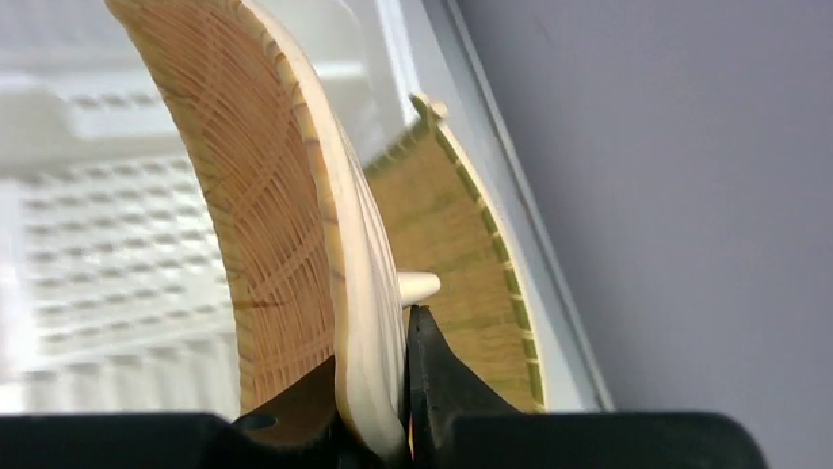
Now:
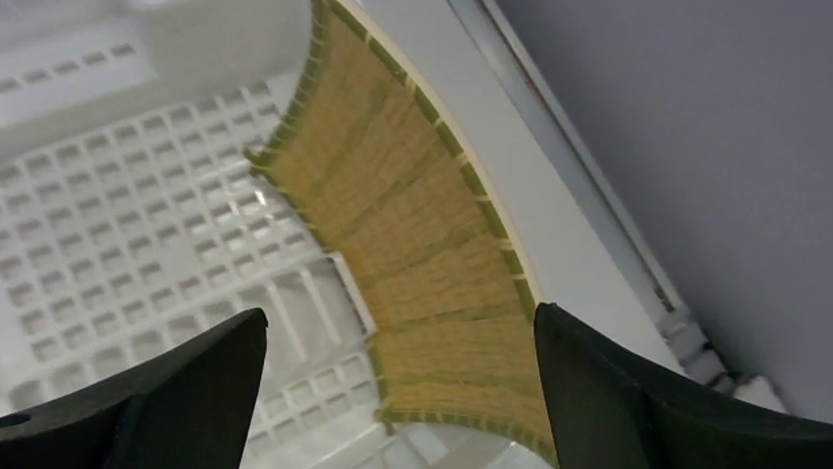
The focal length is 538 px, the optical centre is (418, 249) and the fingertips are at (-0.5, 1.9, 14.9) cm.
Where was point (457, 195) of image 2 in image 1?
[492, 289]
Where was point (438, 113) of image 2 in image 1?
[497, 228]
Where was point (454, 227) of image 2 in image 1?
[480, 312]
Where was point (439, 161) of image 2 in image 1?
[483, 261]
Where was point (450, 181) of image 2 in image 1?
[490, 278]
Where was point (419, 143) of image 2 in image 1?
[469, 243]
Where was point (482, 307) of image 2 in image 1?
[486, 379]
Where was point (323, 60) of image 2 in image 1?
[398, 161]
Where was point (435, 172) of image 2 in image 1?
[476, 268]
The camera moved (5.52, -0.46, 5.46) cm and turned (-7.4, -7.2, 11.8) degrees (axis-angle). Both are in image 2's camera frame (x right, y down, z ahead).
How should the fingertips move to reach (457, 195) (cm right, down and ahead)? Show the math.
Match in image 1: (492, 289)
Lens distortion: small
Without the rotation = (492, 289) rotated by (7.4, 7.2, -11.8) degrees = (562, 196)
Shift in x = 562 - 457 = 105 px
Pixels from centre = 562 - 418 = 144 px
Depth = (focal length * move right - pixels from centre * move ahead) / shift = (538 * 5.52 - 144 * 5.46) / 105 = (2969.76 - 786.24) / 105 = 2183.52 / 105 = 20.8 cm
Right of the camera = (x - centre x) * depth / focal length = (457 - 418) * 20.8 / 538 = 1.5 cm
Down from the camera = (y - centre y) * depth / focal length = (195 - 249) * 20.8 / 538 = -2.1 cm
Offset = (right, down, depth) - fingertips = (1.5, -2.1, 20.8) - (-0.5, 1.9, 14.9) = (2.0, -4.0, 5.9) cm
If I closed now, would that point be between the fingertips? no
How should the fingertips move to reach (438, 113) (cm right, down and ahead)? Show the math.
Match in image 1: (497, 228)
Lens distortion: small
Without the rotation = (497, 228) rotated by (7.4, 7.2, -11.8) degrees = (556, 133)
Shift in x = 556 - 438 = 118 px
Pixels from centre = 556 - 418 = 138 px
Depth = (focal length * move right - pixels from centre * move ahead) / shift = (538 * 5.52 - 138 * 5.46) / 118 = (2969.76 - 753.48) / 118 = 2216.28 / 118 = 18.8 cm
Right of the camera = (x - centre x) * depth / focal length = (438 - 418) * 18.8 / 538 = 0.7 cm
Down from the camera = (y - centre y) * depth / focal length = (113 - 249) * 18.8 / 538 = -4.8 cm
Offset = (right, down, depth) - fingertips = (0.7, -4.8, 18.8) - (-0.5, 1.9, 14.9) = (1.2, -6.7, 3.9) cm
If I closed now, would that point be between the fingertips? no
